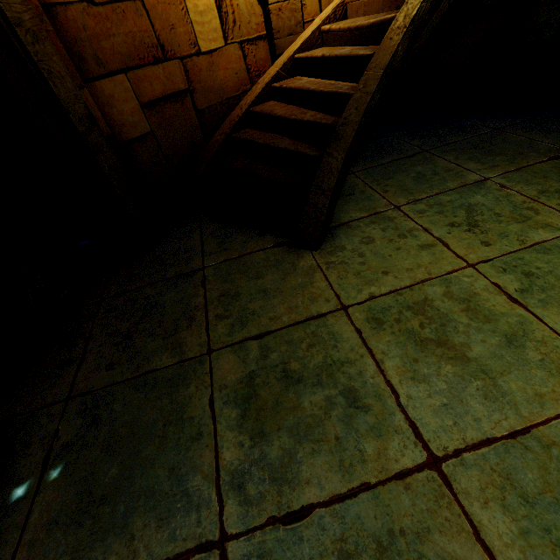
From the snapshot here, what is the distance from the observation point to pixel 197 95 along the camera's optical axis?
4000 mm

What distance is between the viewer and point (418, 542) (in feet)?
4.04

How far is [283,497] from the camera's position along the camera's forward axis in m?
1.44

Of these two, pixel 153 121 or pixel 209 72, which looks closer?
pixel 153 121

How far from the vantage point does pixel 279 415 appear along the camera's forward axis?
174cm

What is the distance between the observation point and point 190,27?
3.61m

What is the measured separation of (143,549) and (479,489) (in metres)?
1.67

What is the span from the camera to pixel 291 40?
162 inches

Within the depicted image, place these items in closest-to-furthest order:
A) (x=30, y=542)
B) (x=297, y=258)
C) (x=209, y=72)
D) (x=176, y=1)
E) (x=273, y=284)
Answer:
(x=30, y=542) → (x=273, y=284) → (x=297, y=258) → (x=176, y=1) → (x=209, y=72)

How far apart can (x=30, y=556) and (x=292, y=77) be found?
5.43 metres

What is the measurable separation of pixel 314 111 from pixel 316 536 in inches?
149

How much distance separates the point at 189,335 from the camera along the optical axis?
7.75 ft

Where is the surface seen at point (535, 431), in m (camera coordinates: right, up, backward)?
(1.31, -0.78, -1.43)

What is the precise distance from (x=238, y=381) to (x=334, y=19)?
4859 mm

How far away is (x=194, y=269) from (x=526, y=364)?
2.83 metres

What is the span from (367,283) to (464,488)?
1438 millimetres

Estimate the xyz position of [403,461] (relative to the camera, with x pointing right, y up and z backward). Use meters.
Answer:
(0.64, -0.94, -1.45)

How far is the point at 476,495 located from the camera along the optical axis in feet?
4.28

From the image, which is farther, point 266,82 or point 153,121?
point 266,82

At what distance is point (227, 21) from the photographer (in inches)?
150

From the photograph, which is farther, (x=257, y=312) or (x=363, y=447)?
(x=257, y=312)

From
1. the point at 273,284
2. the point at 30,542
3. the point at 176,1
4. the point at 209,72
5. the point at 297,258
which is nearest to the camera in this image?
the point at 30,542

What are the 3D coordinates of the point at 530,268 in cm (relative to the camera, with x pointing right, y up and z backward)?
(195, 9, -218)
